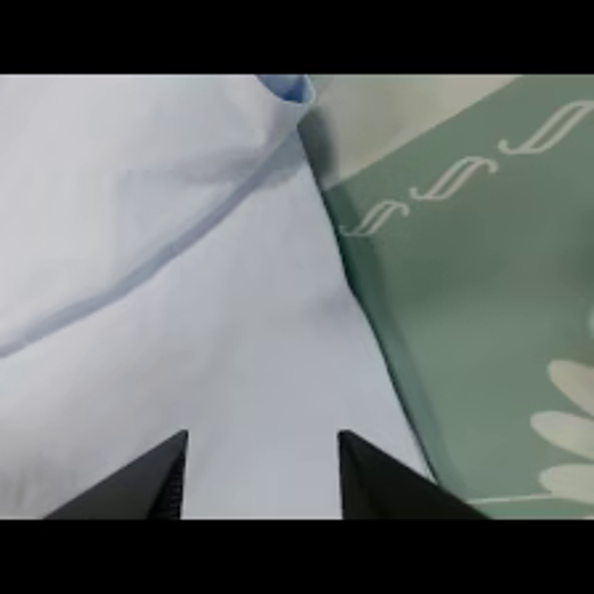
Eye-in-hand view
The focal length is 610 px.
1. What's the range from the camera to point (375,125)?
I'd estimate 22.8 cm.
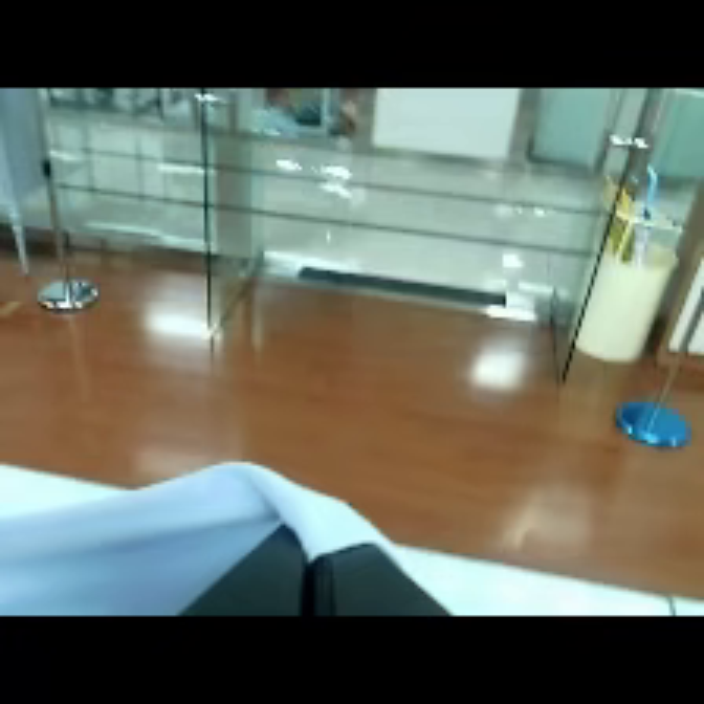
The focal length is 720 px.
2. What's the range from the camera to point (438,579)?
I'd estimate 89.5 cm.
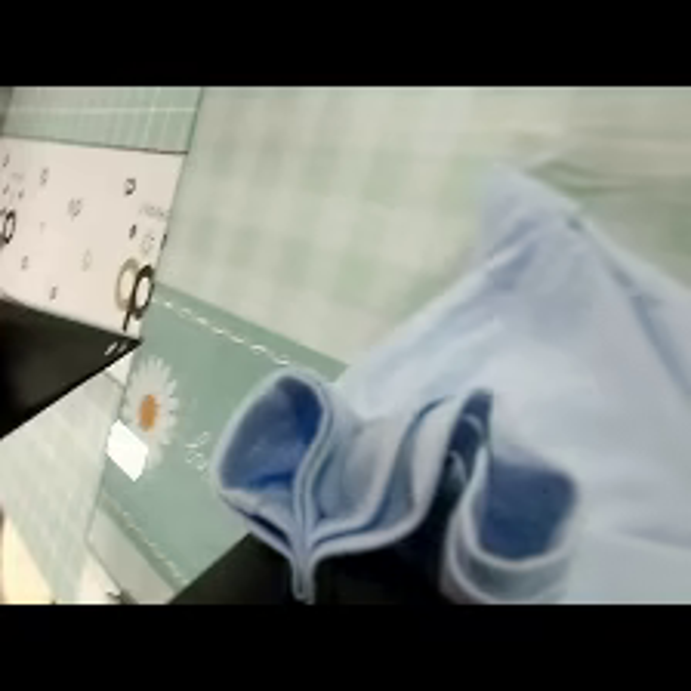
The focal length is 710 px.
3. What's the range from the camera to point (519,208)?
I'd estimate 39.4 cm.
